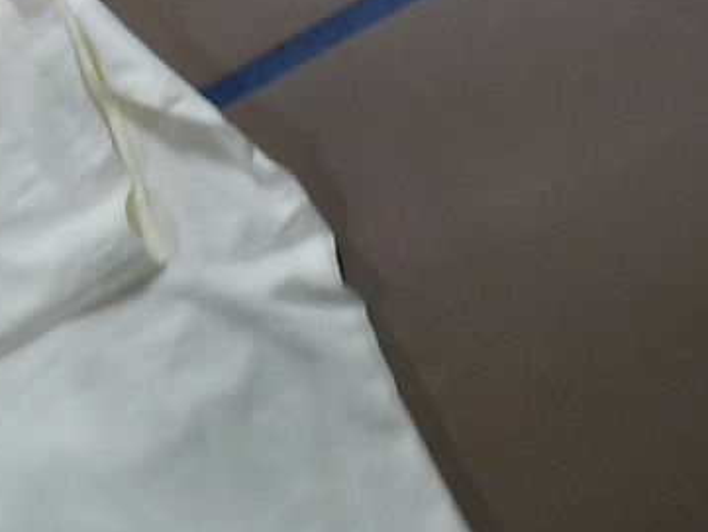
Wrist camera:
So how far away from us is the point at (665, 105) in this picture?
24.5 cm
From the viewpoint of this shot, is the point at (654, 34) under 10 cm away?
no
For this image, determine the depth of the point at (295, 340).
27.2 cm
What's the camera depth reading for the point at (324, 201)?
27.7 cm
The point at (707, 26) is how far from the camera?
24.4 cm
